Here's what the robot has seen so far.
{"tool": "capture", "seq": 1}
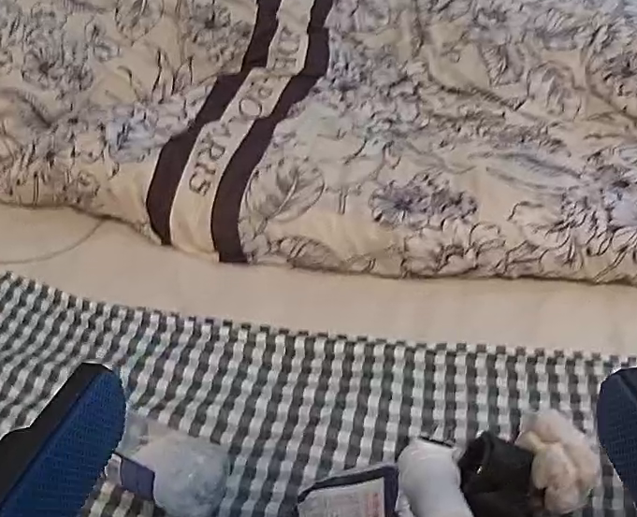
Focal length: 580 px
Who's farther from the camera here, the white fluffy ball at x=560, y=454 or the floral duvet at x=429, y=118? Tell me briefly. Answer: It's the floral duvet.
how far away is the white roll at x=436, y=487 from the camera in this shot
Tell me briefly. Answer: Roughly 367 mm.
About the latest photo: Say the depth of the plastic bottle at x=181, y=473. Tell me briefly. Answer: I'd say 379 mm.
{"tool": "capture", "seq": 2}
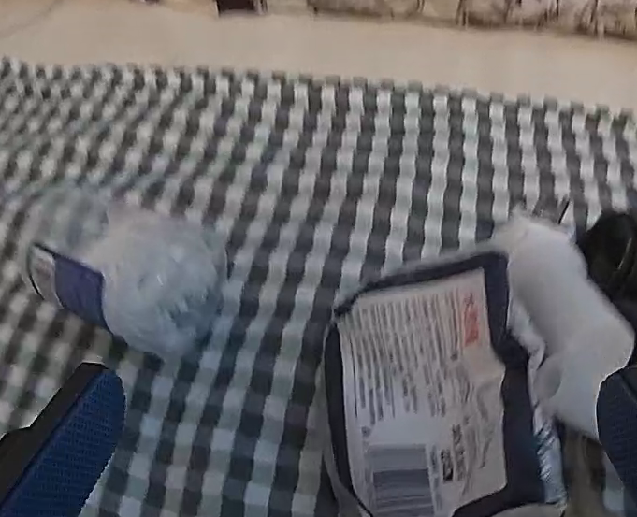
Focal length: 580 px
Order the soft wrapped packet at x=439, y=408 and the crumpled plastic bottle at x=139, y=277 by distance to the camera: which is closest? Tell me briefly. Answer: It looks like the soft wrapped packet is nearer.
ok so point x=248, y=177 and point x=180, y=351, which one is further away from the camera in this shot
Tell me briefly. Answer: Point x=248, y=177 is further.
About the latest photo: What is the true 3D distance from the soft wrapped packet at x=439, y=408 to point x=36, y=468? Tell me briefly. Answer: Just about 153 mm.
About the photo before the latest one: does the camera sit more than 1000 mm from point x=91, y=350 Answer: Nope
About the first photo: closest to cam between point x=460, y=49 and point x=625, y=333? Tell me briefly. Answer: Point x=625, y=333, I think.
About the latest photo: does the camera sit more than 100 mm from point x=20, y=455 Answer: Nope
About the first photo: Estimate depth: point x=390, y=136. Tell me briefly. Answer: Its depth is about 737 mm.
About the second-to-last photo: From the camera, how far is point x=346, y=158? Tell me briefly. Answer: It's roughly 684 mm from the lens.
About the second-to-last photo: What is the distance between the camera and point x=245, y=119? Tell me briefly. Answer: I'd estimate 748 mm.
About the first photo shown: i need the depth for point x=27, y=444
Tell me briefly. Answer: 84 mm.
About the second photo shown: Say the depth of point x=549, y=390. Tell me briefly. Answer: I'd estimate 185 mm.
